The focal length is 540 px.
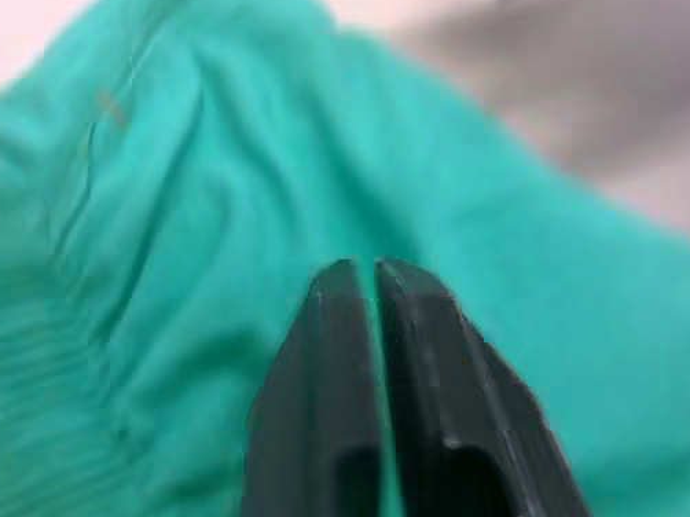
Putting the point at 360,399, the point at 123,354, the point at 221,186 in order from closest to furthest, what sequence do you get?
the point at 360,399 < the point at 123,354 < the point at 221,186

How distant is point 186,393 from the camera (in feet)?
0.300

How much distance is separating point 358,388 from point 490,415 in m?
0.016

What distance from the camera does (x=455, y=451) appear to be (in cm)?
6.1

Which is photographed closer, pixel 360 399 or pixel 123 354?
pixel 360 399

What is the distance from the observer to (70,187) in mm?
118

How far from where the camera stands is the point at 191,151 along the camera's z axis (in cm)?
13.5

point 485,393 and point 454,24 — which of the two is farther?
point 454,24

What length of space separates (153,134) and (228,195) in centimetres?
2.9

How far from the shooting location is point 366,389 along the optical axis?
0.210 feet

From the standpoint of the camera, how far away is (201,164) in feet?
0.433

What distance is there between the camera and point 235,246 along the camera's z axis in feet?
0.381

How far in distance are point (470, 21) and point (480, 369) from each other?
0.174 metres

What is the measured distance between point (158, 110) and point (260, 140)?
30 millimetres

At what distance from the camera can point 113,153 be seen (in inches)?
5.02

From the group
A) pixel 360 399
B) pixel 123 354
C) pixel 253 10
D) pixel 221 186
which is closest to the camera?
pixel 360 399

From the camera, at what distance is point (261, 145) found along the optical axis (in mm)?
136

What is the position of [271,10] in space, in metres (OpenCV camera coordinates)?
(-0.023, -0.079, 0.166)

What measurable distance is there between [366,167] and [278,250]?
0.102ft

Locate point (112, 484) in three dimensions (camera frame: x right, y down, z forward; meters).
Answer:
(-0.036, 0.035, 0.082)

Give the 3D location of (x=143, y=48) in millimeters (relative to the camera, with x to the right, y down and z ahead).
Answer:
(-60, -62, 154)

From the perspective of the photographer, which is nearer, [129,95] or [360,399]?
[360,399]
